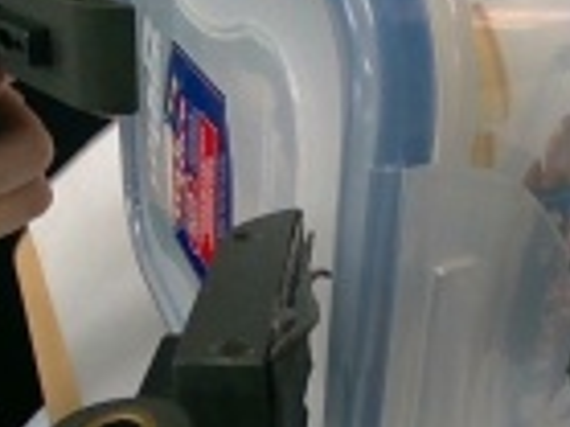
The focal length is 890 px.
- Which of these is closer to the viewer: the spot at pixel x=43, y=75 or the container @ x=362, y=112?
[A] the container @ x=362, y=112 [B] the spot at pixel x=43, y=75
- A
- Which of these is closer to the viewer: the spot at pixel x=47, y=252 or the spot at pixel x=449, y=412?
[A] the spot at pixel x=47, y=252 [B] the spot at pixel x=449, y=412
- B
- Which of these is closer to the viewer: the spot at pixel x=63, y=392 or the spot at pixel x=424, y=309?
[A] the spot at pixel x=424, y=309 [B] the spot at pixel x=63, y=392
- A
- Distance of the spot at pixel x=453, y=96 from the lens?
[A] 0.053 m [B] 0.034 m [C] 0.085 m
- C
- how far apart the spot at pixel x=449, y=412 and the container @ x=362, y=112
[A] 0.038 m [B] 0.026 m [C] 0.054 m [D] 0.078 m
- A
